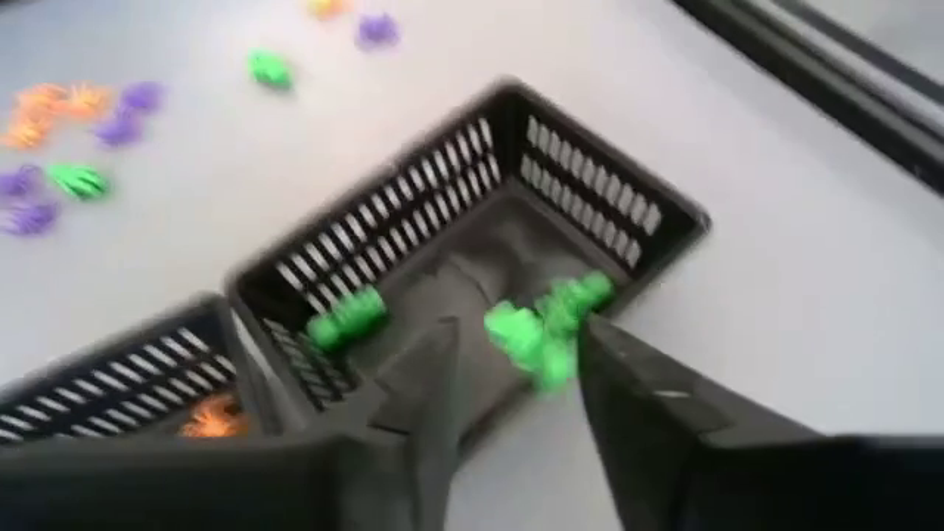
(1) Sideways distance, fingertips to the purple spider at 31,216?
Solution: 27cm left
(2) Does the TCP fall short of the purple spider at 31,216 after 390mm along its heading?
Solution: no
